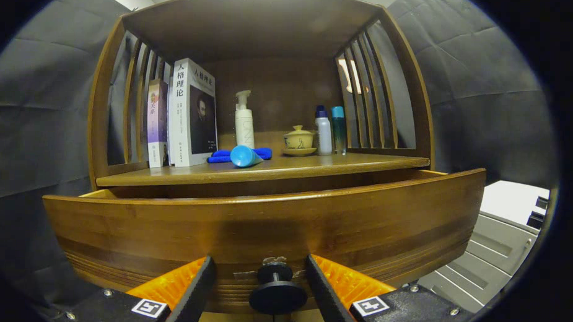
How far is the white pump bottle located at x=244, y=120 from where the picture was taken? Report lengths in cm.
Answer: 47.9 cm
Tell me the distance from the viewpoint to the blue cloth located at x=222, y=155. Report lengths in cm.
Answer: 43.3 cm
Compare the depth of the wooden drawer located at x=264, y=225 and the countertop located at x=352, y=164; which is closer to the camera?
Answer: The wooden drawer
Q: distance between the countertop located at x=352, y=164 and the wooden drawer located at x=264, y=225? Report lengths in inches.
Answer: 6.8 in
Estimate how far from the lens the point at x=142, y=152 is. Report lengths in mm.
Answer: 359 mm
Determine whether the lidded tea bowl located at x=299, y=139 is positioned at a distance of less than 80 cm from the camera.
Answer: Yes
